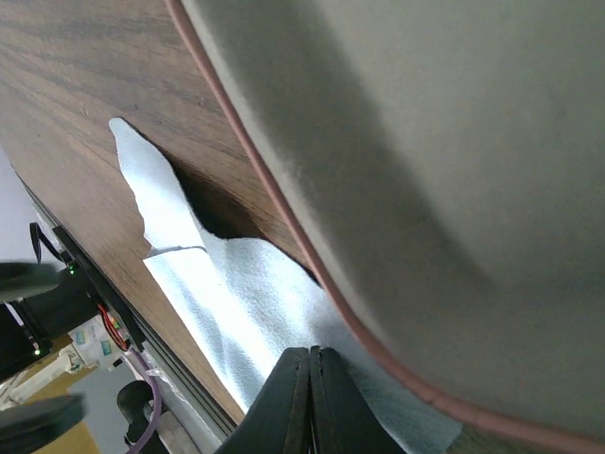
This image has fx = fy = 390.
The point at (x=254, y=287) sits deeper in the scene than the point at (x=525, y=261), by 0.061 m.
From the lens, the point at (x=328, y=404) is about 0.067 m away.
From where the picture was taken, the point at (x=120, y=138) is about 0.128 m away.
For the point at (x=169, y=382) versus the point at (x=177, y=190), closer to the camera is the point at (x=177, y=190).
The actual distance between the point at (x=177, y=190) and the point at (x=328, y=404) is close to 0.075 m.
The segment joining the point at (x=254, y=287) and the point at (x=120, y=138) has a length of 0.070 m.
The point at (x=112, y=191) sits 0.181 m from the camera.
Measured in 3D, the distance from the point at (x=525, y=261) to the point at (x=112, y=191) is 0.179 m.
